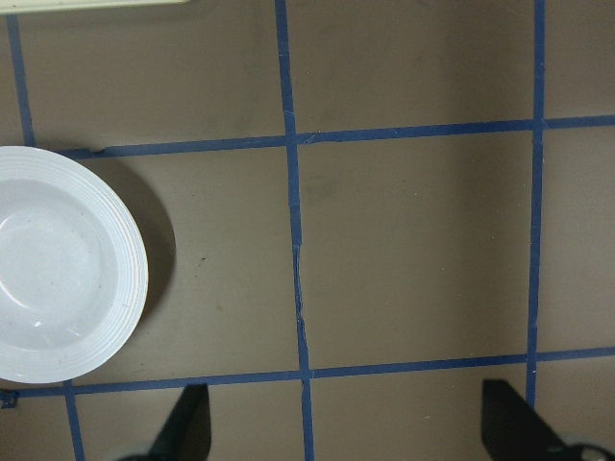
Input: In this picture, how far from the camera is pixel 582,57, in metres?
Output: 0.422
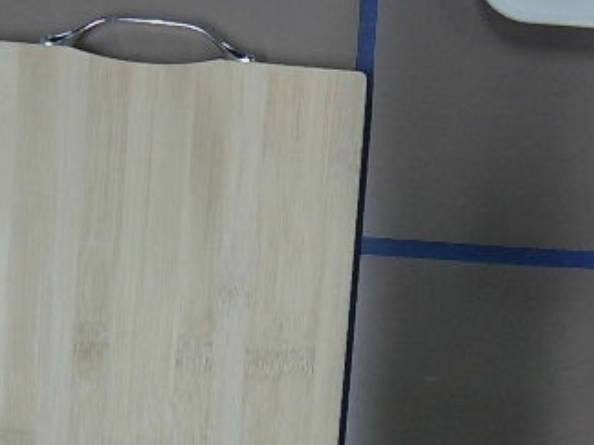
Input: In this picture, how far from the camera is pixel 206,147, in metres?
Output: 0.469
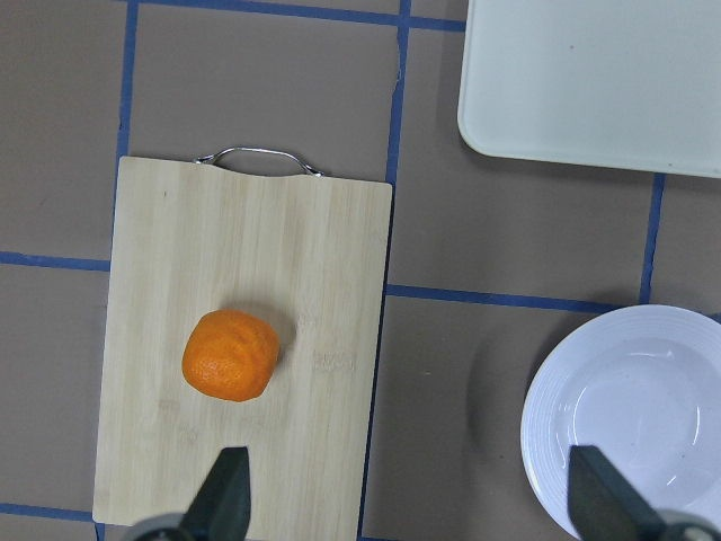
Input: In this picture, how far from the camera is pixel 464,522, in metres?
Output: 0.493
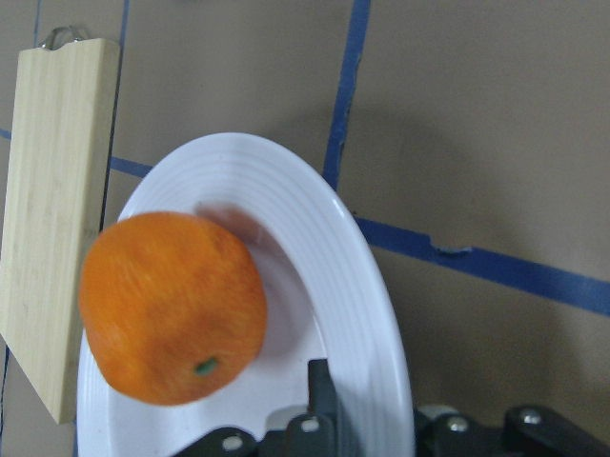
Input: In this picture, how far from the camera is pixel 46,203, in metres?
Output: 0.421
